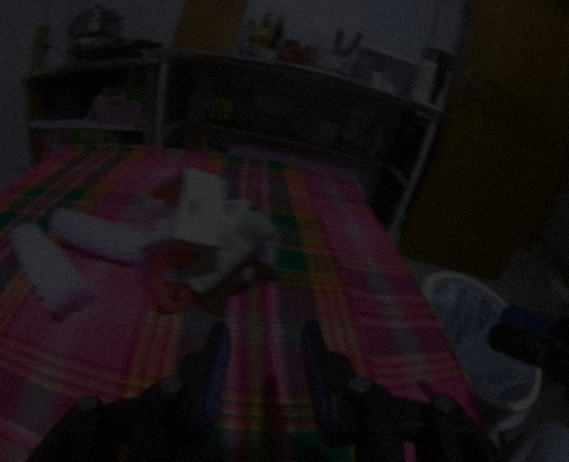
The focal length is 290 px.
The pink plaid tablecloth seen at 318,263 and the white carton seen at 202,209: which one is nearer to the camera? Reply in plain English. Between the pink plaid tablecloth seen at 318,263 and the white carton seen at 202,209, the one closer to the camera is the white carton.
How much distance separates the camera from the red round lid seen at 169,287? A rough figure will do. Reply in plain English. Looking through the camera, the red round lid seen at 169,287 is about 19 centimetres away.
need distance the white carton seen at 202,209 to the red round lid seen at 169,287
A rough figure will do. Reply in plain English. A string stretched from the white carton seen at 202,209 to the red round lid seen at 169,287 would measure 6 centimetres.
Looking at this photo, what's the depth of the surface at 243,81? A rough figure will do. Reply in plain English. The surface at 243,81 has a depth from the camera of 117 centimetres.
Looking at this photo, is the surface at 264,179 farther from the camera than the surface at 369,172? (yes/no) No
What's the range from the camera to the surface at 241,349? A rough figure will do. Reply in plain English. The surface at 241,349 sits 19 centimetres from the camera.
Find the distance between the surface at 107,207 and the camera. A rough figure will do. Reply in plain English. Measured from the camera, the surface at 107,207 is 30 centimetres away.
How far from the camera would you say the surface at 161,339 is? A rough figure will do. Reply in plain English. As far as I can tell, the surface at 161,339 is 18 centimetres from the camera.
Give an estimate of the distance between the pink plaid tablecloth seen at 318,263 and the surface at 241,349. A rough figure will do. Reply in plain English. The 3D distance between the pink plaid tablecloth seen at 318,263 and the surface at 241,349 comes to 13 centimetres.
